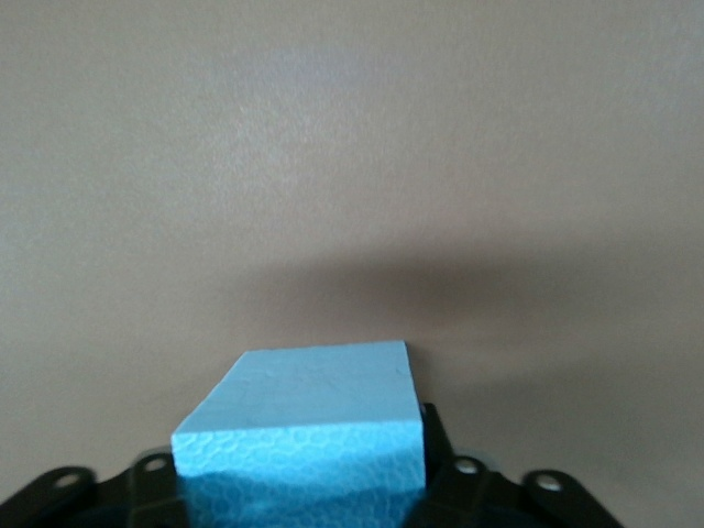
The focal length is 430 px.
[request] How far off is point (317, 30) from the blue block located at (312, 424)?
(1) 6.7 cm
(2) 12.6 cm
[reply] (2)
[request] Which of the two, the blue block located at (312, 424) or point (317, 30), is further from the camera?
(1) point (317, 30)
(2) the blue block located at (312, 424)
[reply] (1)
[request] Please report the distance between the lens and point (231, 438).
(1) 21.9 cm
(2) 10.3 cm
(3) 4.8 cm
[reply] (2)
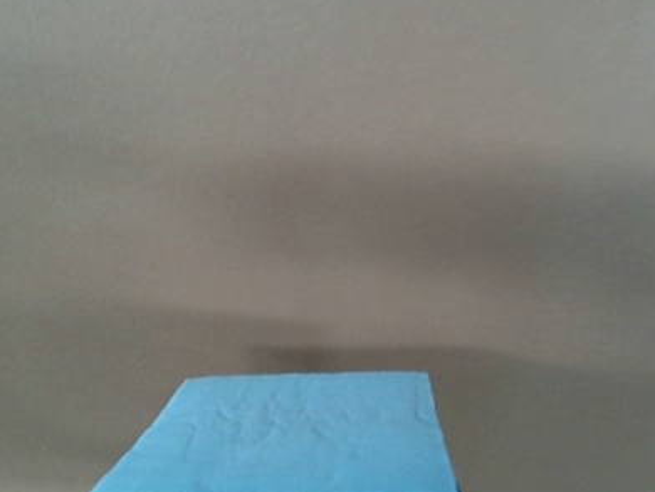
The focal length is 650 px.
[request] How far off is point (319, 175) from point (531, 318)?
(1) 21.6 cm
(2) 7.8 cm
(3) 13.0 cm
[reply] (2)
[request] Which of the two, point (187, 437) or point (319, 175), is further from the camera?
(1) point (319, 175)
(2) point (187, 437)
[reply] (1)
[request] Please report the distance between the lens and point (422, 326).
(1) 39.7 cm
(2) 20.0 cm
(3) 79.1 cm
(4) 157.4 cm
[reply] (2)
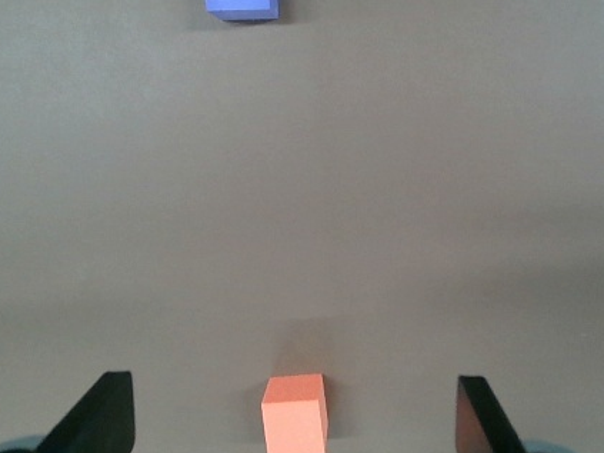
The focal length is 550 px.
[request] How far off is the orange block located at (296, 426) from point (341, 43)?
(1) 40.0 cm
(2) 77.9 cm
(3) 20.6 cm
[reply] (1)
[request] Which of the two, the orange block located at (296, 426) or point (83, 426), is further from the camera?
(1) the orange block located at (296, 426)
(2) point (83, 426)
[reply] (1)
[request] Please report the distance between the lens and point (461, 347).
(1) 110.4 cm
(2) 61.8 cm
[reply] (2)
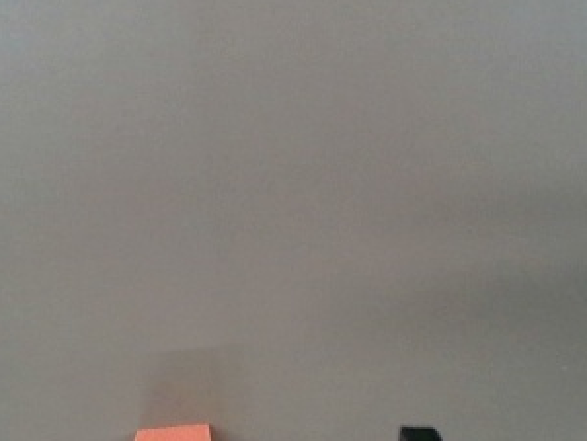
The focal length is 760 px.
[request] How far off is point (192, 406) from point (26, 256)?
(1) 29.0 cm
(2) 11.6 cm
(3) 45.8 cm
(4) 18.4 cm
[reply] (4)
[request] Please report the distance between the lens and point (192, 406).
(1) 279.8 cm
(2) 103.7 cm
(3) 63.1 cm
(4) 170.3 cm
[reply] (3)
